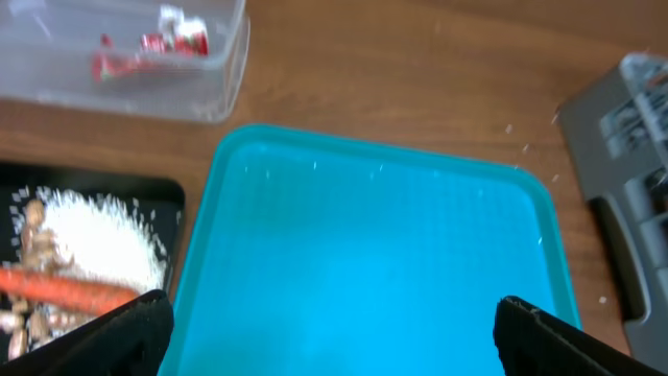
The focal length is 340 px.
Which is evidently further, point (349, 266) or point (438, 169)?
point (438, 169)

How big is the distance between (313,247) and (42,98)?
345 mm

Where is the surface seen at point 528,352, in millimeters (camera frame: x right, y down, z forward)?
(46, 39, 80)

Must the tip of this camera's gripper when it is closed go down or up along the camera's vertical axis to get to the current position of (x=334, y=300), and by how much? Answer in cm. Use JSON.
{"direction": "down", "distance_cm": 7.7}

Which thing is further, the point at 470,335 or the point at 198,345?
the point at 470,335

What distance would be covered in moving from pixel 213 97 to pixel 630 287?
1.738ft

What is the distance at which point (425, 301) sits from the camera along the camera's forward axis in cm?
35.5

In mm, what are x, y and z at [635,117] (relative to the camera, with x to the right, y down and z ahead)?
(365, -87, 408)

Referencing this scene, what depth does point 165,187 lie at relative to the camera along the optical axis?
33.0 cm

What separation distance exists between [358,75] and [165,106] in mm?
255

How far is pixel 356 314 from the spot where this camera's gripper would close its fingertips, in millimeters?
259

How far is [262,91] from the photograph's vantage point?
0.44 m

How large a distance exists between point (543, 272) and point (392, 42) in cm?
38.2

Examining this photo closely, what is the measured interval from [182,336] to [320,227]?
16.6cm

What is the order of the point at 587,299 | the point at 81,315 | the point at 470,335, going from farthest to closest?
the point at 587,299 → the point at 470,335 → the point at 81,315

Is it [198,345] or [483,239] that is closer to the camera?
[198,345]

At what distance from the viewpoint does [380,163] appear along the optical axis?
0.42 metres

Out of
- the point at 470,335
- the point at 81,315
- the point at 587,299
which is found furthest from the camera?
the point at 587,299

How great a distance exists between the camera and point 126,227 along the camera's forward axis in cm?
33.1

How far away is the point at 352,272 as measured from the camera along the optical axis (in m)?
0.35

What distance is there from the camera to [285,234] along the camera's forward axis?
35.9cm

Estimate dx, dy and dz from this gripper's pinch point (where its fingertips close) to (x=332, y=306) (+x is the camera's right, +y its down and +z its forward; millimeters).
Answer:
(-2, 83, 241)

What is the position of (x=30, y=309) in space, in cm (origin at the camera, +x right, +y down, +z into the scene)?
(-26.0, 10.3, 28.7)

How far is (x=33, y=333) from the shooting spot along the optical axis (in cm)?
28.1

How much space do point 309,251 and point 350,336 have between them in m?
0.09

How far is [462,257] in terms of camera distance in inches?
15.12

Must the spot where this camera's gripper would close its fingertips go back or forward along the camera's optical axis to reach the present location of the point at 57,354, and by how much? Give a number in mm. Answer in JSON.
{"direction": "back", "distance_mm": 36}
